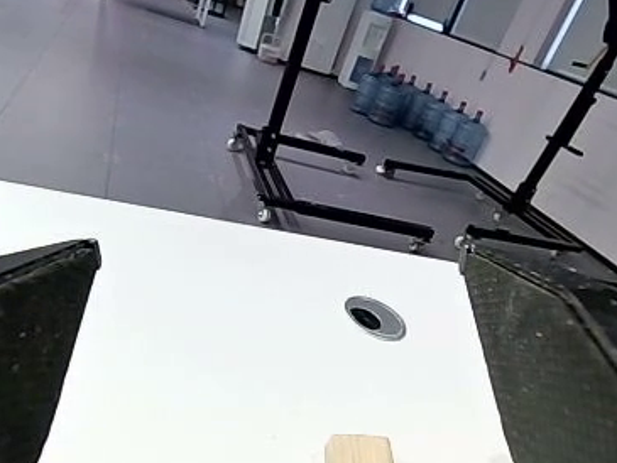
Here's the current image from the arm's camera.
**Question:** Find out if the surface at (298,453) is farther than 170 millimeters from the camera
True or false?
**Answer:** True.

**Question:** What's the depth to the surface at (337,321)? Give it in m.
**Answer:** The z-distance from the camera to the surface at (337,321) is 0.435 meters.

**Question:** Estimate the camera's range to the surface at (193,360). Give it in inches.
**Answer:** In camera coordinates, the surface at (193,360) has a depth of 13.4 inches.

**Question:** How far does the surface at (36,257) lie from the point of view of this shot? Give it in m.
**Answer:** In this image, the depth of the surface at (36,257) is roughly 0.077 meters.

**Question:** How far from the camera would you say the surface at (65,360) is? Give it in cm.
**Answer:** The depth of the surface at (65,360) is 8.8 centimeters.

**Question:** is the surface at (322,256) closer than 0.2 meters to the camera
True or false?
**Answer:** False.

